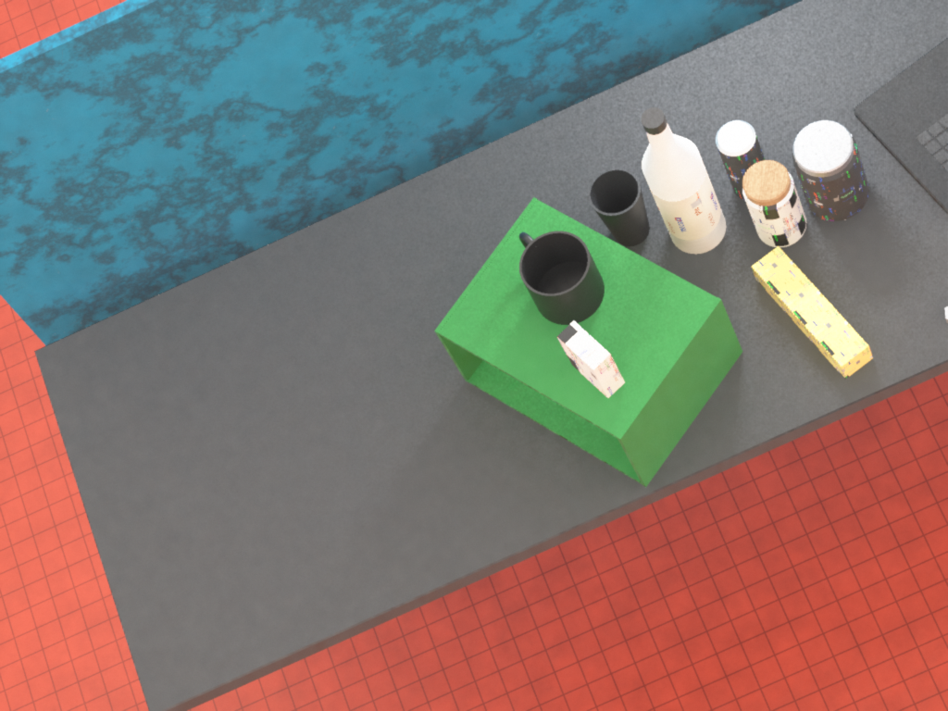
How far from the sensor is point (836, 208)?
3881 millimetres

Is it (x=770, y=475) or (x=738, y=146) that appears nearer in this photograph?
(x=738, y=146)

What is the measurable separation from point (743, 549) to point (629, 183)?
1015 mm

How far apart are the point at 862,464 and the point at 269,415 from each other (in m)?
1.180

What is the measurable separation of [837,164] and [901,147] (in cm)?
16.5

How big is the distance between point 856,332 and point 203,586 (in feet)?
3.026

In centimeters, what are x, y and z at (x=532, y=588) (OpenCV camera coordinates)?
(9.6, 37.9, 482.5)

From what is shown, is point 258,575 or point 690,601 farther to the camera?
point 690,601

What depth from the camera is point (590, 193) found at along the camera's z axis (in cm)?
390.5

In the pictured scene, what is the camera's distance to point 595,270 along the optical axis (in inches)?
147.31

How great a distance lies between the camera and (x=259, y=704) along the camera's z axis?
15.951 ft

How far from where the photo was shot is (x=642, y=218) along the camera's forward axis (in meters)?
3.929

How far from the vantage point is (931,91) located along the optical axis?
395.2 centimetres

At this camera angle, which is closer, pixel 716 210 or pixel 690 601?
pixel 716 210

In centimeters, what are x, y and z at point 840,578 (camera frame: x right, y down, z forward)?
(58.0, 35.3, 469.7)

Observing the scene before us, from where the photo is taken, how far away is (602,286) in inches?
148.58

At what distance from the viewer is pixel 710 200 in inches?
152.23

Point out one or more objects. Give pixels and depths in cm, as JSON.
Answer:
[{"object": "jar", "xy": [830, 170], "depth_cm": 380.0}, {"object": "bottle", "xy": [680, 187], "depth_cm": 379.2}]
